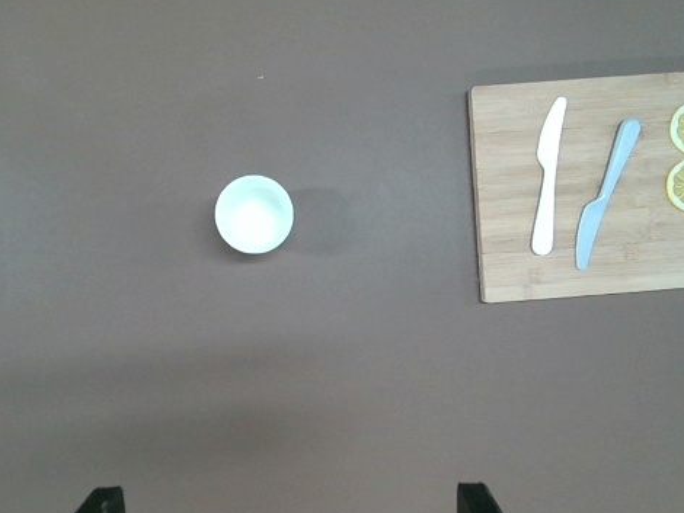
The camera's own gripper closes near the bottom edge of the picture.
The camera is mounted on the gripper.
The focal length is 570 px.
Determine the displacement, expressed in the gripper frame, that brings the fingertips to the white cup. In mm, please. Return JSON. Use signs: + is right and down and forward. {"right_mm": -59, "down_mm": -88, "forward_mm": 419}
